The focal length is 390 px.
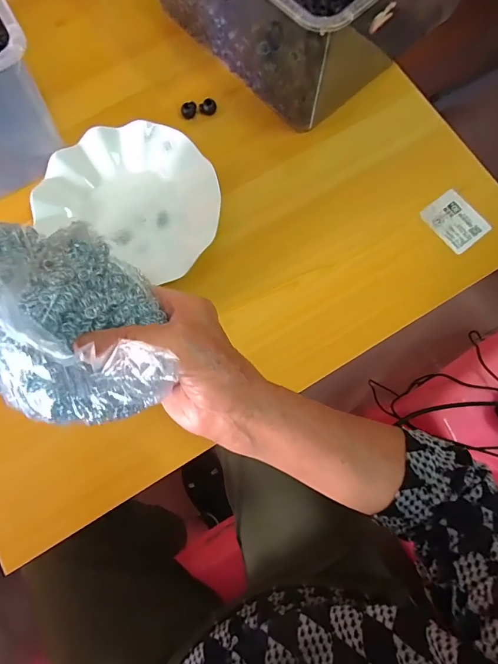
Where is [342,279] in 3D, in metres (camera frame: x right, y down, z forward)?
(0.093, -0.052, 0.393)

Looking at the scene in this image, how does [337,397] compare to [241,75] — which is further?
[337,397]

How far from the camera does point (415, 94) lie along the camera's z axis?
437 mm

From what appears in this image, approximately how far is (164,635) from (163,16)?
0.746m

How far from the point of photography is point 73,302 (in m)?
0.241

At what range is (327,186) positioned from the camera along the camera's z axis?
1.399 ft

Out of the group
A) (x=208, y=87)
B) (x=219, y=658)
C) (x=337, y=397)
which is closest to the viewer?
(x=219, y=658)

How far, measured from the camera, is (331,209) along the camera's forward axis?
415mm

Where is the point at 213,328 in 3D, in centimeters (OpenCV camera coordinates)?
(-2.2, -0.2, 25.1)

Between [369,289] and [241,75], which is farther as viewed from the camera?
[241,75]

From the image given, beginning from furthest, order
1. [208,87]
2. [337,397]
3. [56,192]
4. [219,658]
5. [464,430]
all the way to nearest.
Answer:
[337,397]
[464,430]
[208,87]
[56,192]
[219,658]

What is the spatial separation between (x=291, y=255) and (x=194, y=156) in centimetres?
14.3

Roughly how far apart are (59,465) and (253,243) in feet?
0.931

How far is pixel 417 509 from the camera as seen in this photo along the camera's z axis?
270mm

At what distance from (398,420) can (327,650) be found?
41.2cm

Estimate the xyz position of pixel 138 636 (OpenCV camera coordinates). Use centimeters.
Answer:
(-12.9, 35.5, 46.1)

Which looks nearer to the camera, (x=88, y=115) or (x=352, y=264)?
(x=352, y=264)

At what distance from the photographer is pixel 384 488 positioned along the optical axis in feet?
0.887

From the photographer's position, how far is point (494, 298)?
86.6 centimetres

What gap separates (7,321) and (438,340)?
858mm

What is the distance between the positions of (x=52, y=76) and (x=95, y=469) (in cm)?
45.2

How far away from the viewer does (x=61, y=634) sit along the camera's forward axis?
422 millimetres

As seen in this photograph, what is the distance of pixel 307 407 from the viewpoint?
0.262m
